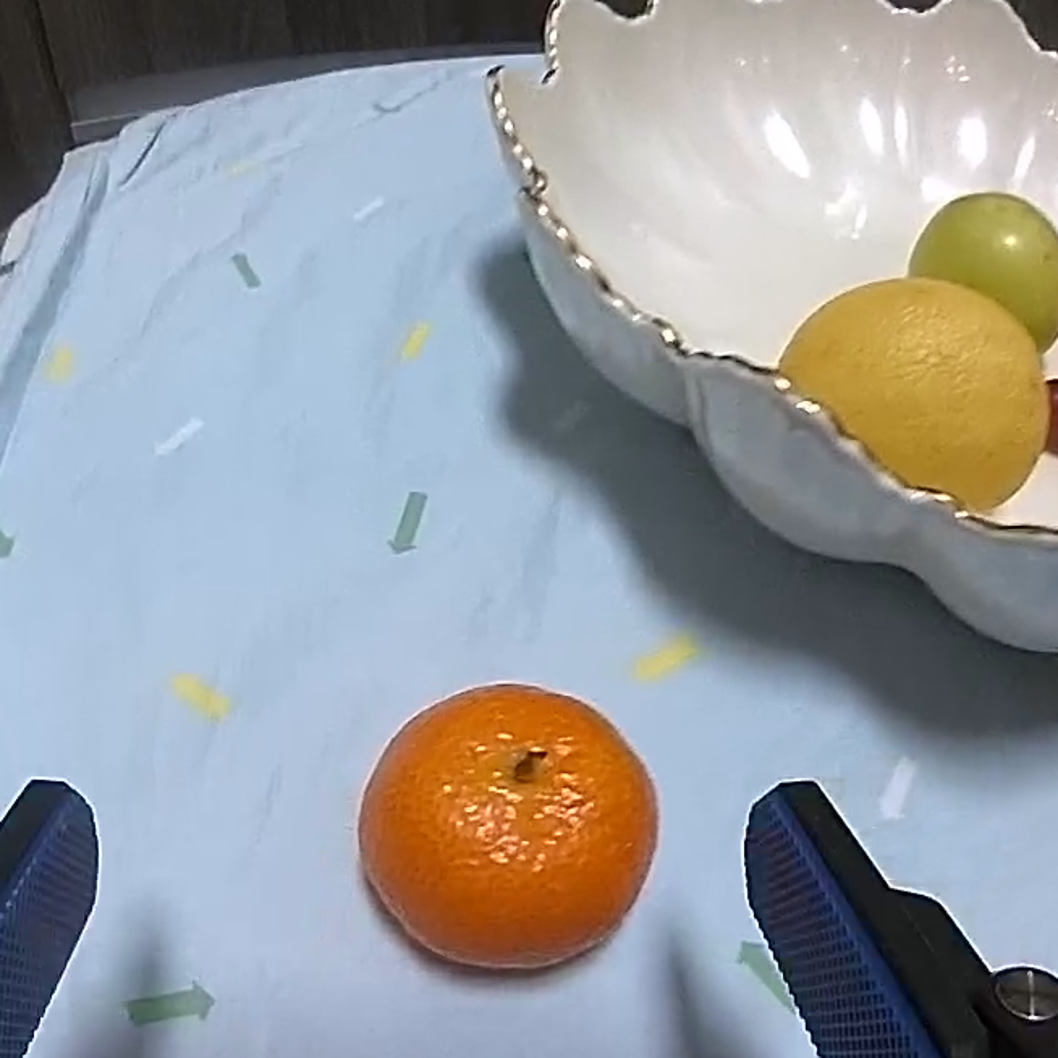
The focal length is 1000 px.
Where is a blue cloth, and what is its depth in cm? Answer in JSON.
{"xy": [272, 435], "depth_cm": 23.6}
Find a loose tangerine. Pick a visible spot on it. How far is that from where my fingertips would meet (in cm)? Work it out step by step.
Where the fingertips would meet: at (417, 788), depth ≈ 13.1 cm
Loose tangerine: at (507, 824), depth ≈ 13.7 cm
Forward = object depth − fingertip depth = 13.7 − 13.1 = 0.6 cm
Right of the fingertips ≈ 1.3 cm
Down from the fingertips ≈ 0.7 cm
Distance = √(forward² + right² + down²) = √(0.6² + 1.3² + 0.7²) = 1.6 cm
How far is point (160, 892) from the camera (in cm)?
16.2
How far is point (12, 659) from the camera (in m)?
0.192
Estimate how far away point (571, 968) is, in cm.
15.4
